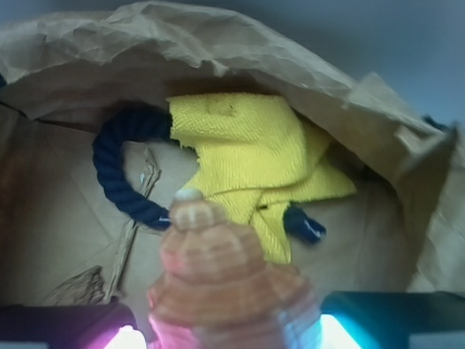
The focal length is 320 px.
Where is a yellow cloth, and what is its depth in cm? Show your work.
Pixel: (261, 155)
Edge pixels: (185, 95), (303, 201)
Span in pixels = √((303 - 185)² + (201 - 95)²) = 159 px
Physical span ≈ 8.9 cm
Distance = focal length × physical span / span in pixels = 320 × 8.9 / 159 = 17.9 cm
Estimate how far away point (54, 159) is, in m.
0.220
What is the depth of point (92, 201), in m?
0.215
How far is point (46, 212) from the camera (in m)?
0.217
